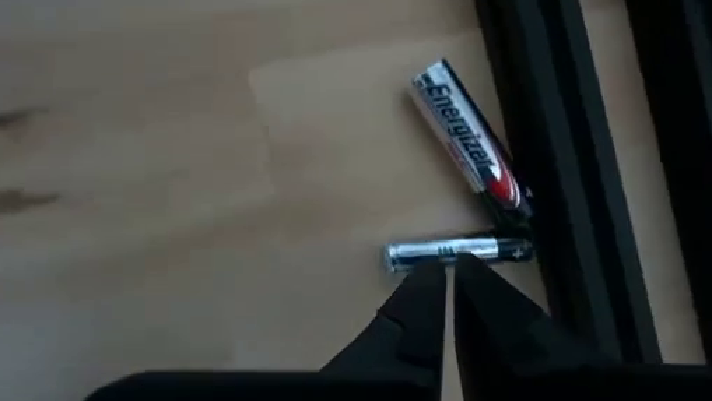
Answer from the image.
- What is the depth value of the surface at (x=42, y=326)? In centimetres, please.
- 11.7 centimetres
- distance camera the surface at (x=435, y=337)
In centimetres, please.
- 6.5 centimetres
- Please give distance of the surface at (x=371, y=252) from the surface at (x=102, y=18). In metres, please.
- 0.093 metres
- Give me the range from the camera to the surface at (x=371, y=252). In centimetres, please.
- 13.1 centimetres
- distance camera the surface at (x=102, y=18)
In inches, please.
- 4.8 inches
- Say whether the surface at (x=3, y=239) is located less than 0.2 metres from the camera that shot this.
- yes
